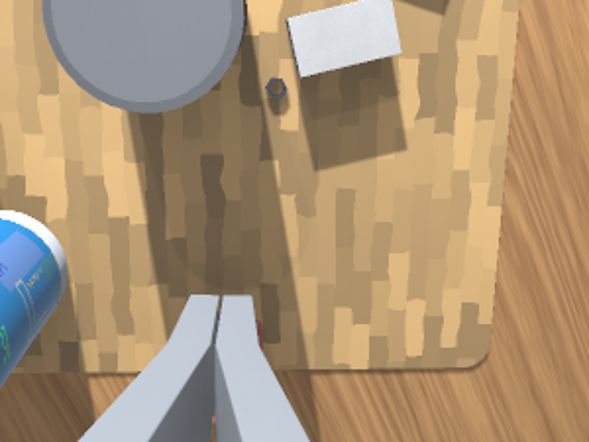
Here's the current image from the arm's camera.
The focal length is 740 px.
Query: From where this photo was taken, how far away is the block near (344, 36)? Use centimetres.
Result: 33.5 centimetres.
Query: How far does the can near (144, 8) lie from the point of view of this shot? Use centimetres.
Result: 23.7 centimetres.
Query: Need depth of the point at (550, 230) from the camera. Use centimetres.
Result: 39.7 centimetres.
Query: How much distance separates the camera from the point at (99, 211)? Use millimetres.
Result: 379 millimetres.
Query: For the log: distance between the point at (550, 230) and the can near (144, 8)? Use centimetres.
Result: 25.6 centimetres.
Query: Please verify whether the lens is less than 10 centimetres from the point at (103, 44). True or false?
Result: False.
